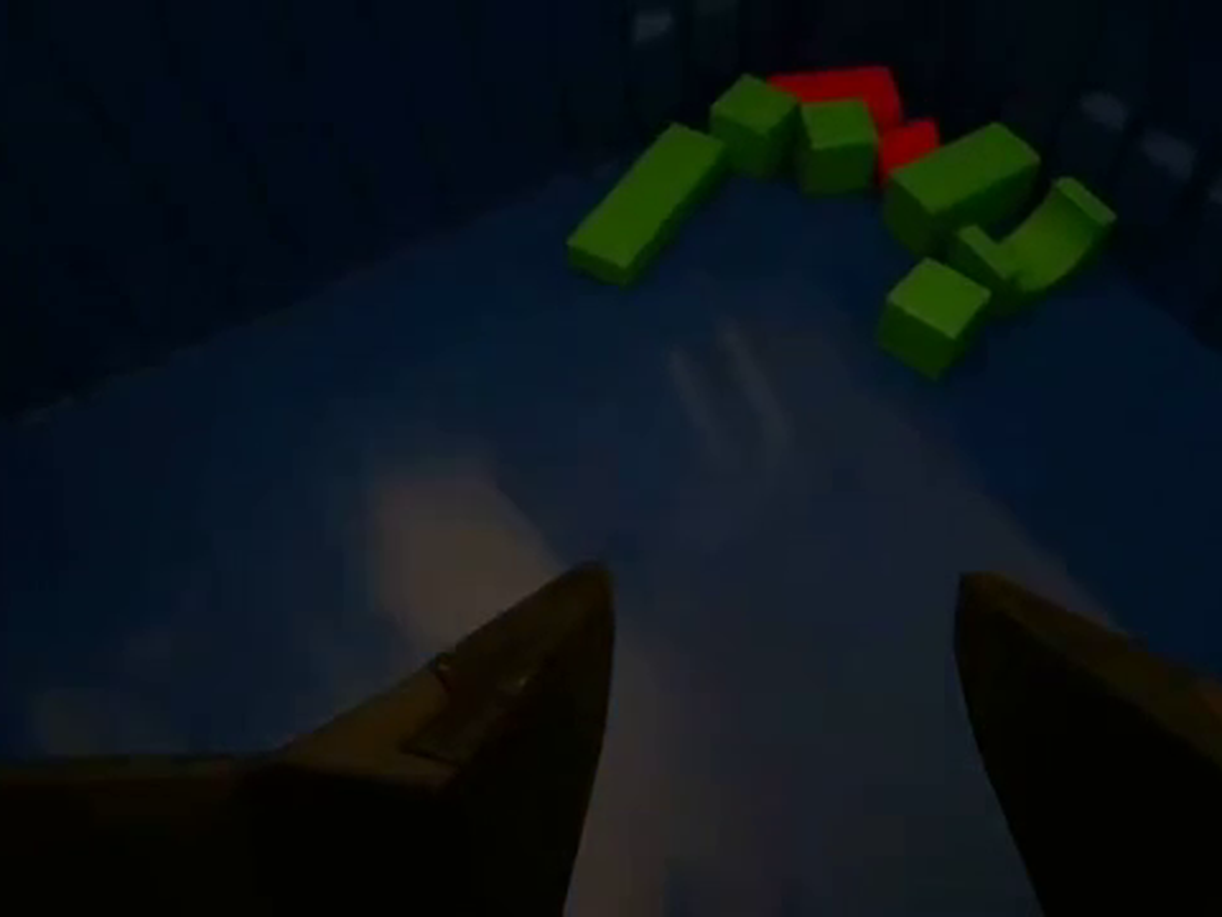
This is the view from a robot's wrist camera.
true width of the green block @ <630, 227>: 0.033 m
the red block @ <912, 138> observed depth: 0.379 m
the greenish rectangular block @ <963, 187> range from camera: 0.349 m
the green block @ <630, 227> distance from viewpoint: 0.351 m
